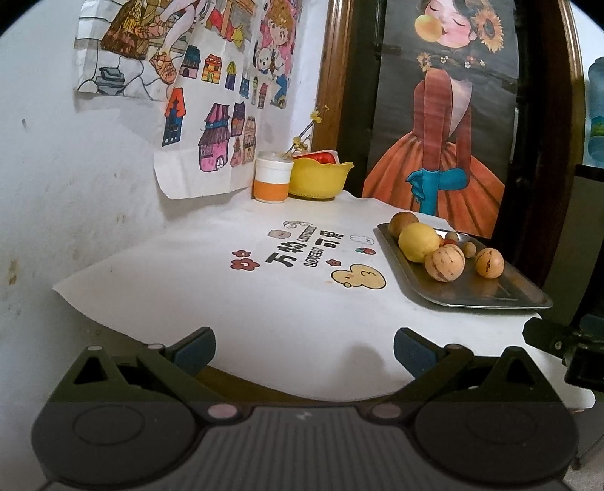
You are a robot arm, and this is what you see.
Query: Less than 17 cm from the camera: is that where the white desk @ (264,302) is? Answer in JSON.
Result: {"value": false}
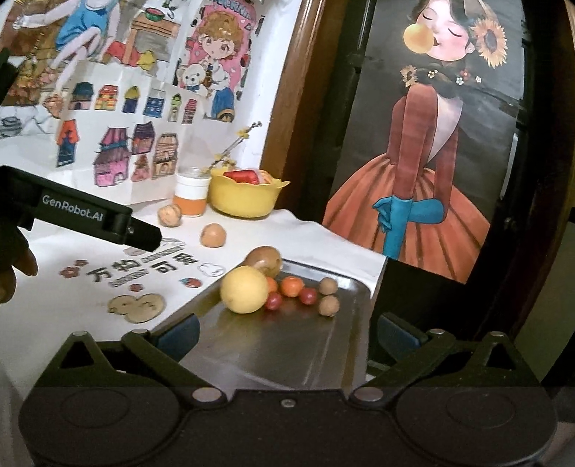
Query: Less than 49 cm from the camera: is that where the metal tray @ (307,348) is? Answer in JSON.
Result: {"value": true}
